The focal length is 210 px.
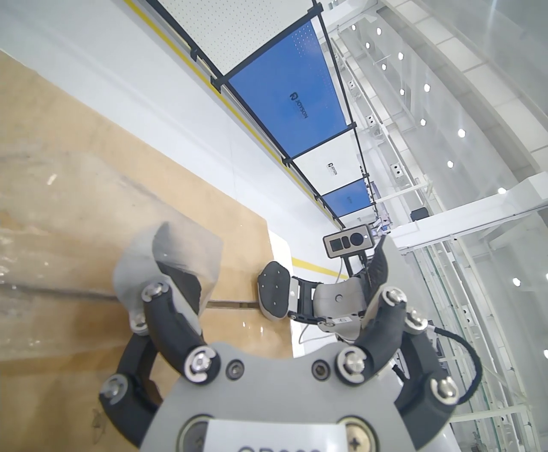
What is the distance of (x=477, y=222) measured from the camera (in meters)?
3.68

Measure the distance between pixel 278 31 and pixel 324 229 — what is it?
3.05 m

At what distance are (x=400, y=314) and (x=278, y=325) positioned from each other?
7.83 inches

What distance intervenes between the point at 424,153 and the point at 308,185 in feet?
12.92

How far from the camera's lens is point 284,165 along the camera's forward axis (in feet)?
10.18

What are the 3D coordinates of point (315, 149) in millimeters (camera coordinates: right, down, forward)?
(527, -1106, 2948)

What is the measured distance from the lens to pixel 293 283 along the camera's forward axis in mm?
234

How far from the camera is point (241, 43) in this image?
1.71 m

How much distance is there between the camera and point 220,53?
1.76 meters

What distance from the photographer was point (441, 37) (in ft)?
12.79

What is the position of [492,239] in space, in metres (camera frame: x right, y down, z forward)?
(4.881, 0.310, 4.360)

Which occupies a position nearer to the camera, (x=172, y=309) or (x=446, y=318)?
(x=172, y=309)

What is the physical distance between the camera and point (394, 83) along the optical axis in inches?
223.73

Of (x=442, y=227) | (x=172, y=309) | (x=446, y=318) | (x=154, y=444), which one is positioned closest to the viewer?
(x=154, y=444)

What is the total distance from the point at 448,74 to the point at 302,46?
14.486 ft

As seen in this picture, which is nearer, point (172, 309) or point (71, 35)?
point (172, 309)

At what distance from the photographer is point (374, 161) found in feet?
18.53

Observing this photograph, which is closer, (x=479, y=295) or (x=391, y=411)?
(x=391, y=411)

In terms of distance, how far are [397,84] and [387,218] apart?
12.907ft

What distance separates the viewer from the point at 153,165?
0.16m

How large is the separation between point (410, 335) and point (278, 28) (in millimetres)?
2329

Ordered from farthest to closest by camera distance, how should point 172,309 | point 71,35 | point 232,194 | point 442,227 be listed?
point 442,227 > point 232,194 > point 71,35 > point 172,309

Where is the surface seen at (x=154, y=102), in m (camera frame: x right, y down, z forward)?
(-0.785, -0.780, 1.239)
